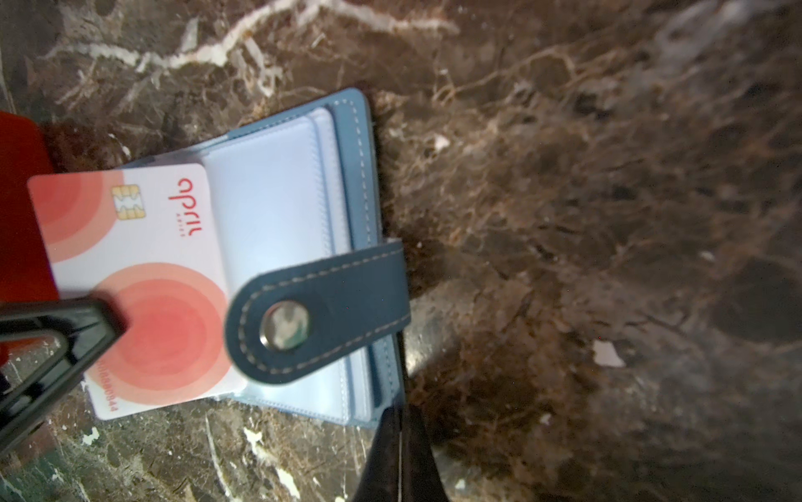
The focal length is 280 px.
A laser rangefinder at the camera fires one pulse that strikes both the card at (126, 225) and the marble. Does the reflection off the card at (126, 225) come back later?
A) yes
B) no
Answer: A) yes
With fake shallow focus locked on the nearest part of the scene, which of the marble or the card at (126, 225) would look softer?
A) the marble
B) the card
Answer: B) the card
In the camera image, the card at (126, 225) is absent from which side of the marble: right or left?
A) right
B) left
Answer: A) right
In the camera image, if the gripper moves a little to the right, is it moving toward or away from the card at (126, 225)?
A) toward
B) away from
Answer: B) away from
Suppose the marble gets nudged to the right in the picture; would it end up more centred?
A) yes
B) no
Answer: B) no
